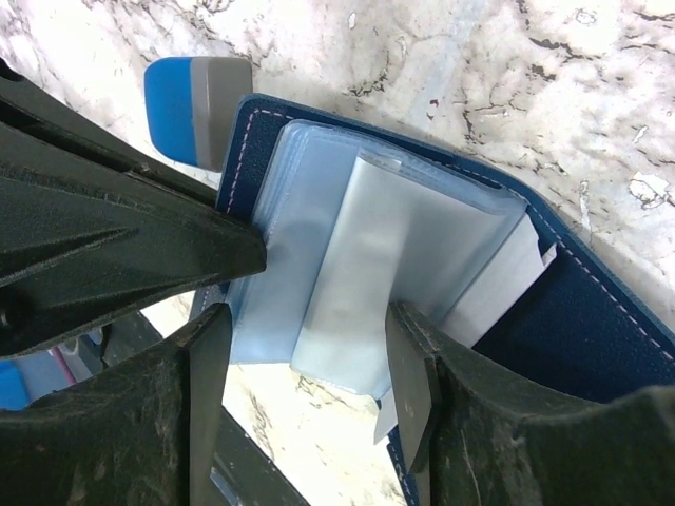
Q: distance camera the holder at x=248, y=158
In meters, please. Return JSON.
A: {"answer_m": 0.121}
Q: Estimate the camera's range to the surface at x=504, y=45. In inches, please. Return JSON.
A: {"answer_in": 4.8}
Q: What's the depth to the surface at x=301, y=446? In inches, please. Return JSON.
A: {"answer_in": 9.0}
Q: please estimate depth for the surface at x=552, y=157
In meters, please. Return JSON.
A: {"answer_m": 0.121}
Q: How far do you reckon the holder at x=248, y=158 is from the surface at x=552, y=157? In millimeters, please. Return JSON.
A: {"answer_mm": 80}
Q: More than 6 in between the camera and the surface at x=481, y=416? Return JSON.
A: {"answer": false}
